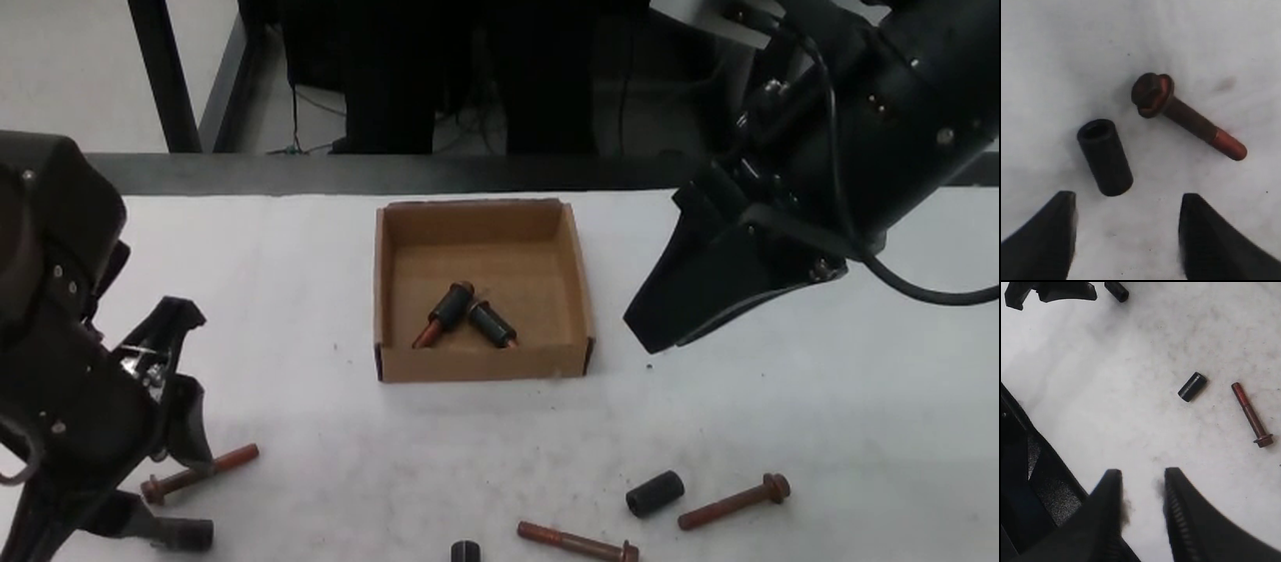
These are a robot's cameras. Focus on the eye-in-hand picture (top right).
is the sleeve at 1104,156 closer than 2.8 inches to the camera
(A) Yes (B) No
Answer: (B) No
For this image, determine the depth of the point at 1030,139.
(A) 6 inches (B) 9 inches
Answer: (A) 6 inches
What's the distance to the point at 1064,179 from the camera position?
(A) 3 inches (B) 24 inches (C) 6 inches (D) 12 inches
Answer: (C) 6 inches
From the camera, how far is the point at 1166,203?
(A) 5 inches (B) 7 inches
Answer: (B) 7 inches
Depth to the point at 1017,250, please.
(A) 3 inches (B) 5 inches
Answer: (A) 3 inches
which one is more distant the point at 1163,211 or the point at 1257,267
(A) the point at 1257,267 (B) the point at 1163,211
Answer: (B) the point at 1163,211
